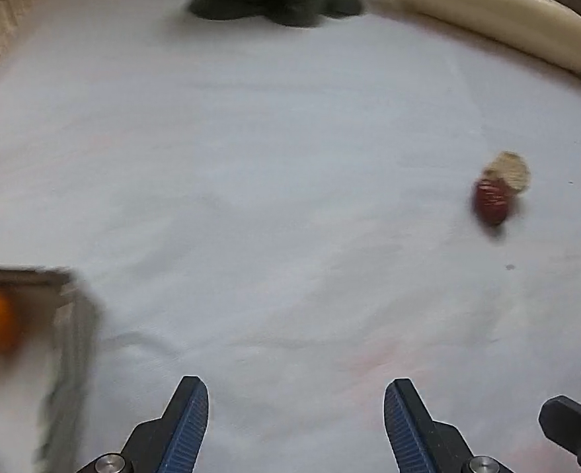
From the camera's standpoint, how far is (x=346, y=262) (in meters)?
0.201

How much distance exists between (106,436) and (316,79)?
25.7 cm

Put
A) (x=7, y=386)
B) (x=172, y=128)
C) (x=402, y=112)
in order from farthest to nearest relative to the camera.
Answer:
(x=402, y=112) > (x=172, y=128) > (x=7, y=386)

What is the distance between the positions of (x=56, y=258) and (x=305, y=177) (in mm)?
144

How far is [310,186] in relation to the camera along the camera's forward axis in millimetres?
226

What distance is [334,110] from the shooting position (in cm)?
26.2

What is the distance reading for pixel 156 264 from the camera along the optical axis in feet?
0.634

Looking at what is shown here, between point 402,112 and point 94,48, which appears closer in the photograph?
point 402,112

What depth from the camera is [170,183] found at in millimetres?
221

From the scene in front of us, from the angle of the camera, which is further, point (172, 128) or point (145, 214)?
point (172, 128)

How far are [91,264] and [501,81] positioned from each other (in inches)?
13.69

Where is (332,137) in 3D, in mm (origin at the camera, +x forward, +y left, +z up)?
(247, -25, 62)

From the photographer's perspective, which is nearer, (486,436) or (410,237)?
(486,436)

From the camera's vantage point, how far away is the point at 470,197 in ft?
0.764

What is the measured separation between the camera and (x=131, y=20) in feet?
1.060

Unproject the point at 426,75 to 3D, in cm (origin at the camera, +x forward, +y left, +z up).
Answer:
(29.8, -10.7, 13.2)

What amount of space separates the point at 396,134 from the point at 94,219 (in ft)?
0.624

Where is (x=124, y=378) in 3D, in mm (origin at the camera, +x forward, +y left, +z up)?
(162, 74, -61)

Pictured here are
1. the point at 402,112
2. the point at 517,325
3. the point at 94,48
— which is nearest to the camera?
the point at 517,325

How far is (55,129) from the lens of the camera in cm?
24.3

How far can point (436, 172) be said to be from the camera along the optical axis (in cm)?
24.0

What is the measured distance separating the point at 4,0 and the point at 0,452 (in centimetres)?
70.5

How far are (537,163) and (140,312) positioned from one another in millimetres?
280
